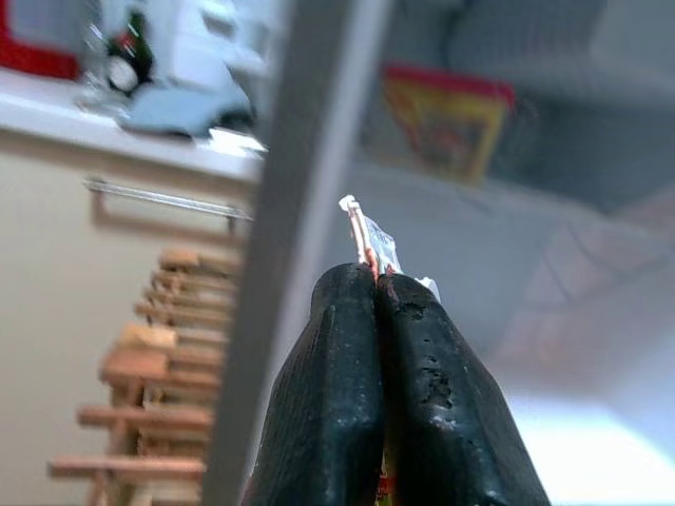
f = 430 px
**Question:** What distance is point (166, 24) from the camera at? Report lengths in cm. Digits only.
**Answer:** 92.7

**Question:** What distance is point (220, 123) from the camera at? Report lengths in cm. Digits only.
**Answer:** 61.9

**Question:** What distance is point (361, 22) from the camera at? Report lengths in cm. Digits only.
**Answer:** 16.3

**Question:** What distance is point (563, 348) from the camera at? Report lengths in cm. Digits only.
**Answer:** 47.7

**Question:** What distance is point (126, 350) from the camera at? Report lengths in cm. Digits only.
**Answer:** 39.7

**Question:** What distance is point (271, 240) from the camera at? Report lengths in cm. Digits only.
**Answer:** 19.4

